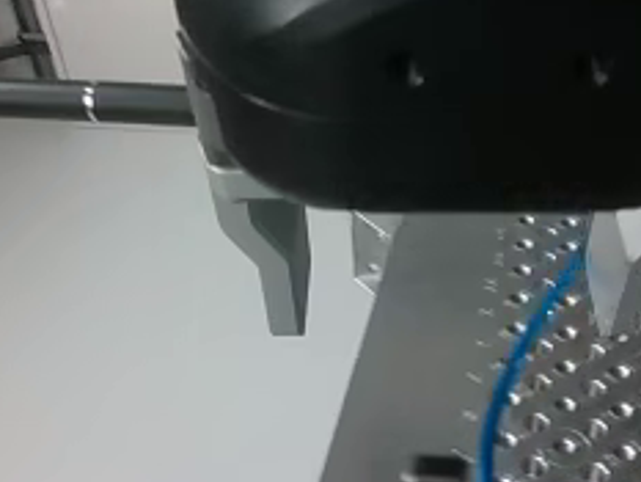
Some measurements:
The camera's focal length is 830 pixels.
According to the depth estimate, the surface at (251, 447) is 1.22 m from the camera.
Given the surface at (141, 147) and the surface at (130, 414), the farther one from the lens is the surface at (141, 147).
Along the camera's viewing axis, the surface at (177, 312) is 1.48 m out.
